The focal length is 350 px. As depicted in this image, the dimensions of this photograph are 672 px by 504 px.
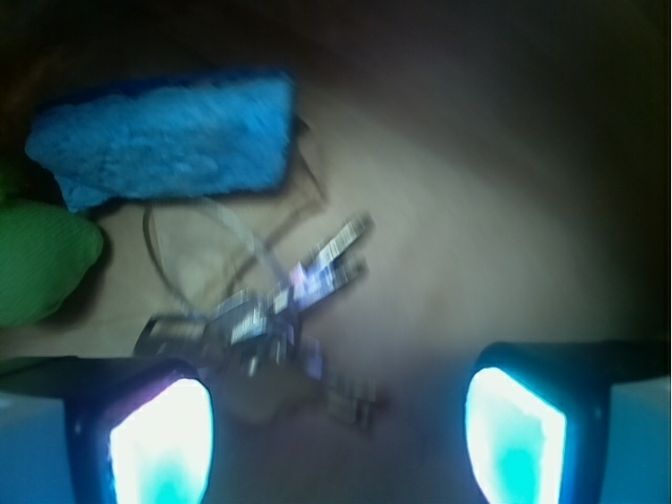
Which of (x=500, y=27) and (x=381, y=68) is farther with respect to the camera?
(x=381, y=68)

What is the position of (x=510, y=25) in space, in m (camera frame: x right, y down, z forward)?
(0.044, -0.053, 0.075)

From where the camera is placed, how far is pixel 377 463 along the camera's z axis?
4.08 inches

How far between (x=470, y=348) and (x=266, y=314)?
63 millimetres

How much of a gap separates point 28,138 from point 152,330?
2.41 inches

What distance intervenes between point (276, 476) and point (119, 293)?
7.5 centimetres

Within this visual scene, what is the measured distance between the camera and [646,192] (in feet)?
0.282

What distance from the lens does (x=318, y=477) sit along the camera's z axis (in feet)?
0.340

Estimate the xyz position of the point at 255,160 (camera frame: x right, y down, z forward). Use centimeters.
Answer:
(-1.6, -2.4, 8.5)

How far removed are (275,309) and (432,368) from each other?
51 millimetres

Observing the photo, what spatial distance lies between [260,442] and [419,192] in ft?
0.299

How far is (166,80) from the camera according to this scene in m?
0.084

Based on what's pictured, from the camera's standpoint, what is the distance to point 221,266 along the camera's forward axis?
0.106 meters

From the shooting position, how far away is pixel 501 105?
0.301 ft

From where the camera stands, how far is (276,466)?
104mm

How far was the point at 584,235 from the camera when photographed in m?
0.101

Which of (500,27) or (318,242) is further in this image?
(318,242)

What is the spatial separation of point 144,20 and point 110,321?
10.0 centimetres

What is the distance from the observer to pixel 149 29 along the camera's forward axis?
10.9 centimetres

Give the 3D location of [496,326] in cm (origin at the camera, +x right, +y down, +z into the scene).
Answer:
(5.4, 2.1, 10.5)
